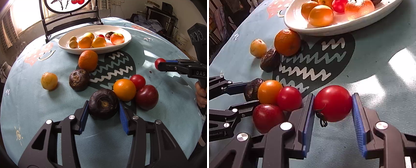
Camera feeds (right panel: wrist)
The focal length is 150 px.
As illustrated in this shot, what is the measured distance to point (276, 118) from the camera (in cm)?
15.8

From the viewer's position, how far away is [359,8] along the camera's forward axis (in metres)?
0.177

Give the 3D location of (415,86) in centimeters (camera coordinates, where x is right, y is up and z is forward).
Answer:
(9.8, -0.6, 12.0)

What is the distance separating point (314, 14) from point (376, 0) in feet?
0.346

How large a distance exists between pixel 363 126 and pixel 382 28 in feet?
0.522

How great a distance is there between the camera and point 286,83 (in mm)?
224

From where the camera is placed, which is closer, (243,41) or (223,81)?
(223,81)

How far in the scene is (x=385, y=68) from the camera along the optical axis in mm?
150

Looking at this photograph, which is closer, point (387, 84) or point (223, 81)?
point (387, 84)

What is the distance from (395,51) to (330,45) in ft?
0.318

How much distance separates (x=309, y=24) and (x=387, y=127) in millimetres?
238

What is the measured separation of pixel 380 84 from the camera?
0.473 ft

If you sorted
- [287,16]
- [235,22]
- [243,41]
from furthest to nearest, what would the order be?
[235,22]
[243,41]
[287,16]

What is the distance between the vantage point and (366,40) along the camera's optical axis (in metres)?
0.187

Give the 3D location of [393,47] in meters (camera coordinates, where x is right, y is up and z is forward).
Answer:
(0.097, 0.041, 0.157)

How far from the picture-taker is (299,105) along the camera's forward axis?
17.6cm

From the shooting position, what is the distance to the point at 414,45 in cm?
14.2

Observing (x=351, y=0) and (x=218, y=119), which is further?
(x=351, y=0)

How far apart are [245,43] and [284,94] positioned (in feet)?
0.967

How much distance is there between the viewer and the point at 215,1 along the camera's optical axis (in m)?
1.582

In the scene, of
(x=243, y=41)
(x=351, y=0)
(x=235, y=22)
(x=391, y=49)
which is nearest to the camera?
(x=391, y=49)

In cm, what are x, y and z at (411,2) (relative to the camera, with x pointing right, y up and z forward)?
(16.1, 13.1, 17.9)

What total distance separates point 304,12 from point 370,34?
0.427 ft
